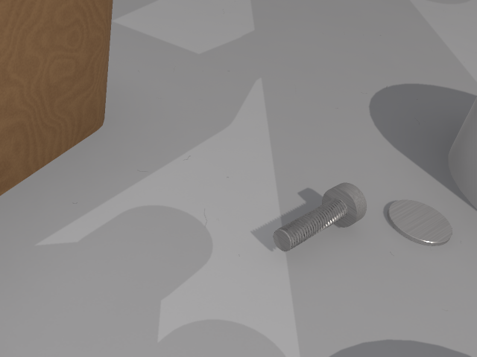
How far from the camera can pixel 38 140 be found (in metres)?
0.190

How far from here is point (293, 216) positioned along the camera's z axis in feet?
0.673

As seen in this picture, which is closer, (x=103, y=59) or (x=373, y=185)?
(x=103, y=59)

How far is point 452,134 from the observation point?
0.288m

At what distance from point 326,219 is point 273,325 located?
0.151 feet

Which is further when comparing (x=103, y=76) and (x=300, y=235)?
(x=103, y=76)

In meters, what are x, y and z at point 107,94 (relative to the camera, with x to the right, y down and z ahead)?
(-0.059, -0.038, 0.250)

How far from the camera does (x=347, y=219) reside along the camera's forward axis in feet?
0.659

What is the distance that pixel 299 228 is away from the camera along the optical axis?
0.183 meters

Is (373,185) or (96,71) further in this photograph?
(373,185)

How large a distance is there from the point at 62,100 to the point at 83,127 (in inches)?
0.83

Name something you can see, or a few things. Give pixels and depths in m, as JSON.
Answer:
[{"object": "bolt", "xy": [335, 209], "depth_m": 0.196}]

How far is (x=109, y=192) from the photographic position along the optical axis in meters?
0.195

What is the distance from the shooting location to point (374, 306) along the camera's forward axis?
0.578 feet

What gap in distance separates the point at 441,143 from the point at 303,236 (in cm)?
12.9

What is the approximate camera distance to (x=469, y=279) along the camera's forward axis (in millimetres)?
196

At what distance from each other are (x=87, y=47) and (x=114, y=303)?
9.2 centimetres

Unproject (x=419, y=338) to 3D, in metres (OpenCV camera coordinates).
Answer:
(0.055, 0.049, 0.169)
